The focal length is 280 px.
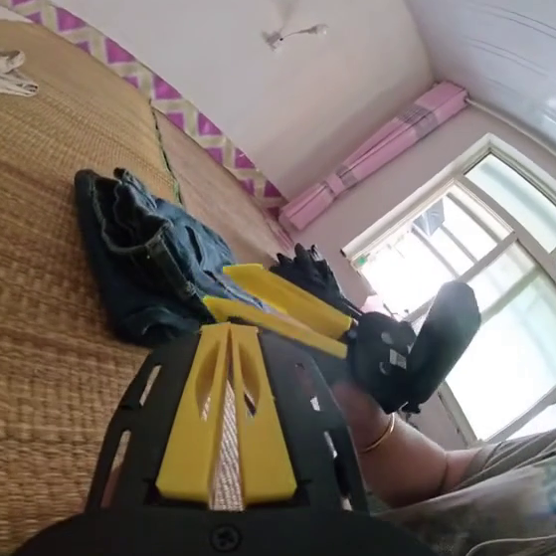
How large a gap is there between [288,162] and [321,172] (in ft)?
1.561

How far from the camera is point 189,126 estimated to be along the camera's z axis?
2.412 m

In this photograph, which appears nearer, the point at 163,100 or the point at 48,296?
the point at 48,296

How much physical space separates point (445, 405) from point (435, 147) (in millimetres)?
2715

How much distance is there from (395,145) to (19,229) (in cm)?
354.0

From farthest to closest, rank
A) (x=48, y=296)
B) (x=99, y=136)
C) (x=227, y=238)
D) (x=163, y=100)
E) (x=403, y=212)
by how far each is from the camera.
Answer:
(x=403, y=212), (x=163, y=100), (x=227, y=238), (x=99, y=136), (x=48, y=296)

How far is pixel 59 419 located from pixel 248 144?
305.4 centimetres

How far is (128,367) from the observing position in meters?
0.274

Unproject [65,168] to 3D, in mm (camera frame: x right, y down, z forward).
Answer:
(-376, -219, 404)

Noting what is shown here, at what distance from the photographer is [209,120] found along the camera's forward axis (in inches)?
97.19

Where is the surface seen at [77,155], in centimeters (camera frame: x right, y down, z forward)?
(-40.3, -27.6, 46.7)

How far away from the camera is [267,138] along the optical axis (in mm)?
2849

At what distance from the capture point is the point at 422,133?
296.1cm

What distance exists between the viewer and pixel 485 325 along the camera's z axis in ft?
7.299

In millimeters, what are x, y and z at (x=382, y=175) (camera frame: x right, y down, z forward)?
(1214, -1192, 3089)

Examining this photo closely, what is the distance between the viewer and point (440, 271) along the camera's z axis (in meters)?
2.657

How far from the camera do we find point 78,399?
0.197 m

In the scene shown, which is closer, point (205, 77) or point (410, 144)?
point (205, 77)

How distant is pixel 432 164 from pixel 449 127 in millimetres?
662

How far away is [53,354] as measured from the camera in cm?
20.3

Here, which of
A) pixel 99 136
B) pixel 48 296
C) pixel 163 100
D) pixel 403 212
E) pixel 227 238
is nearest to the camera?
pixel 48 296

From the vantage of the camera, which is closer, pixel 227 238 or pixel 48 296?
pixel 48 296

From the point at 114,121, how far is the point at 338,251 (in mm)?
2499
